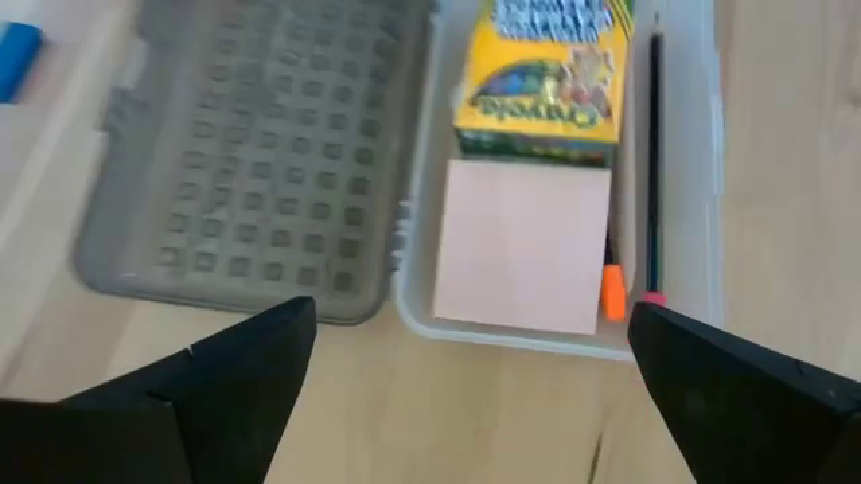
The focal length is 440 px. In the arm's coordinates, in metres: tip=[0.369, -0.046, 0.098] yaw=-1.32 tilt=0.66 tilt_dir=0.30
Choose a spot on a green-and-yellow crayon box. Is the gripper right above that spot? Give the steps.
Green-and-yellow crayon box: pixel (546, 81)
Going straight down, the gripper lands at: (464, 350)
Gap right in the image ≈ 0.034 m
Gap up in the image ≈ 0.105 m
Image right, in the arm's axes = (cos(yaw), sin(yaw)) = (cos(-1.32), sin(-1.32)) = (0.248, -0.969)
Image up, in the arm's axes = (-sin(yaw), cos(yaw)) = (0.969, 0.248)
Move = gap right × image right + gap up × image up = 0.034 × (0.248, -0.969) + 0.105 × (0.969, 0.248) = (0.110, -0.007) m
Goal = tip + move = (0.369, -0.046) + (0.110, -0.007) = (0.479, -0.053) m
Length of the move = √(0.110² + (-0.007)²) = 0.110 m
Lined up (within 0.02 m)? 0.110 ≥ 0.02, so no
